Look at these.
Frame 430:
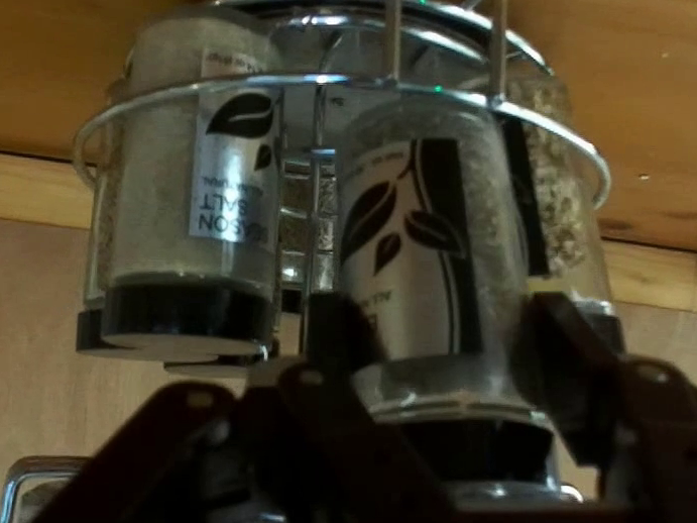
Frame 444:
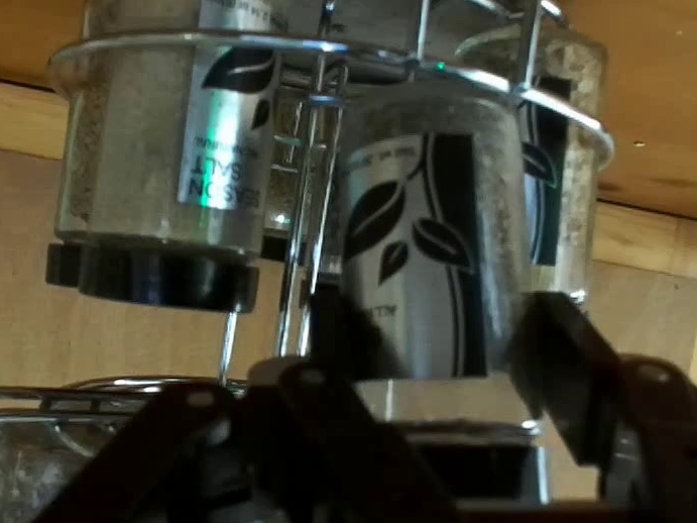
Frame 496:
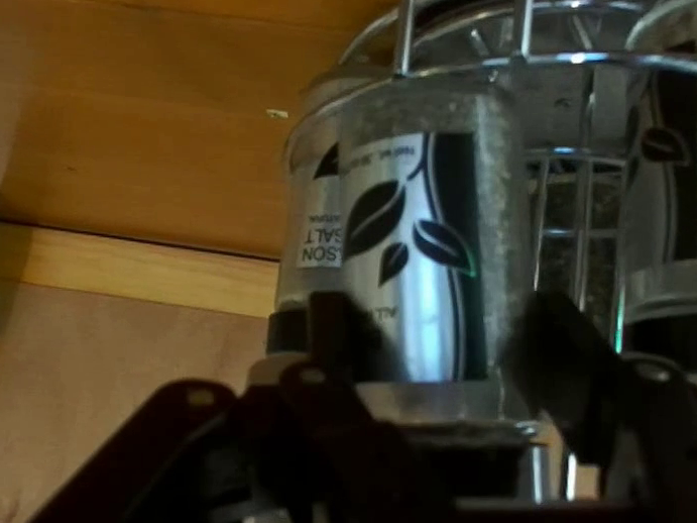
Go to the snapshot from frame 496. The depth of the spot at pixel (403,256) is 153 millimetres.
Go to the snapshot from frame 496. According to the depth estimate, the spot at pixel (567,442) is 149 millimetres from the camera.
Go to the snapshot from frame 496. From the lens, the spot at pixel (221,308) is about 525 millimetres away.
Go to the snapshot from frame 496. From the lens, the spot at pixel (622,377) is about 128 millimetres away.
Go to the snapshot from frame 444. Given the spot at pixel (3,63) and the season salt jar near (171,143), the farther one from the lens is the spot at pixel (3,63).
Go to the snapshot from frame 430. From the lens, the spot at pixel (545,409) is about 148 millimetres away.
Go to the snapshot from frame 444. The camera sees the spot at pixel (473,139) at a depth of 152 millimetres.
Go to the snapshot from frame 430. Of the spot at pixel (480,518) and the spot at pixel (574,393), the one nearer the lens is the spot at pixel (480,518).
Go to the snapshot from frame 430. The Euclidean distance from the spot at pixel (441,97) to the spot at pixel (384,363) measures 70 millimetres.
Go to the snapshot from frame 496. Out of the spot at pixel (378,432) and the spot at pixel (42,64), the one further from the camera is the spot at pixel (42,64).
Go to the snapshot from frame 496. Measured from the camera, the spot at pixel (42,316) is 519 millimetres away.
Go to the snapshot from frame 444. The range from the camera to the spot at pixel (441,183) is 150 millimetres.
